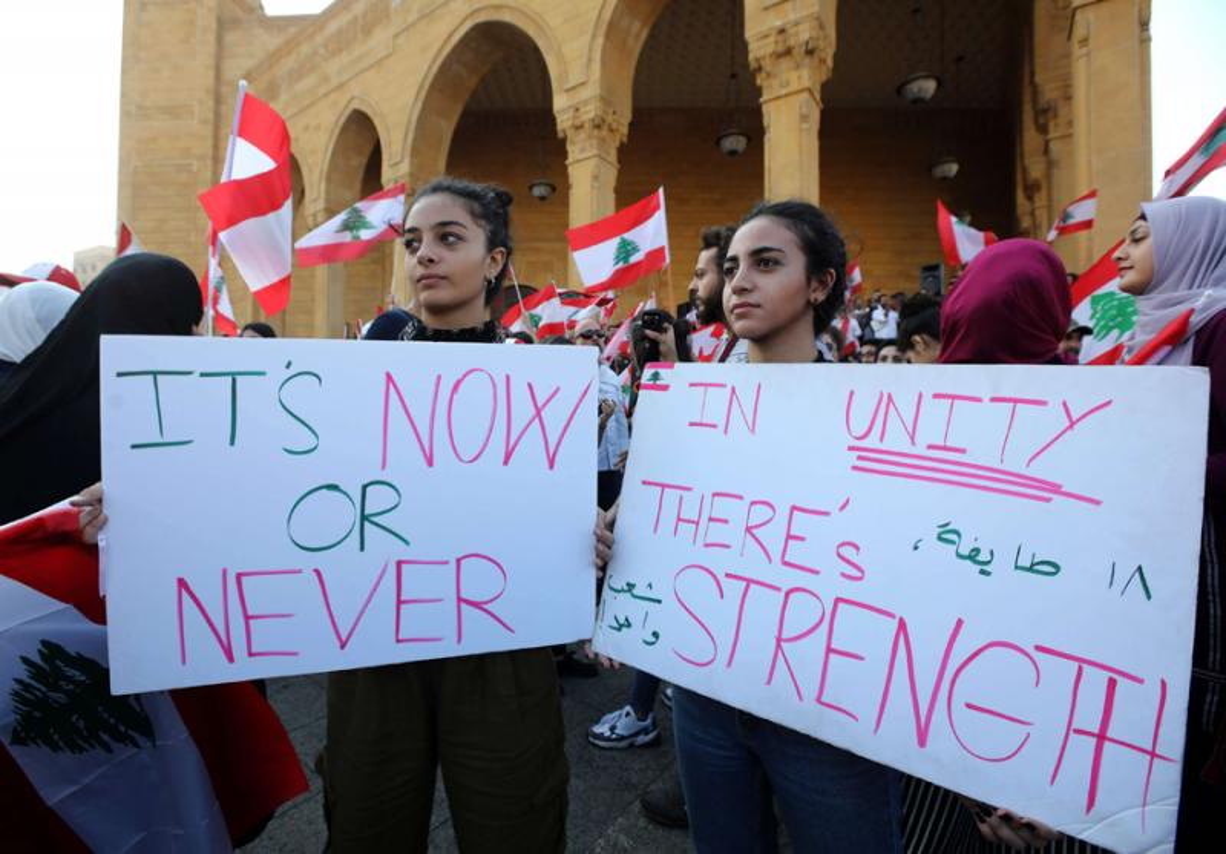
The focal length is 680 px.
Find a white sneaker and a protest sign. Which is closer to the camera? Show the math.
White sneaker: pixel (624, 730), depth ≈ 193.2 cm
Protest sign: pixel (340, 502), depth ≈ 106.5 cm
Compare the depths: 106.5 < 193.2
Closer to the camera: protest sign
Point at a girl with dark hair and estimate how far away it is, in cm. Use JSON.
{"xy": [471, 689], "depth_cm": 111.9}
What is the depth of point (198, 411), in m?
1.022
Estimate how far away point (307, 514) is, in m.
1.056
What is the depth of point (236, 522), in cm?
103.2
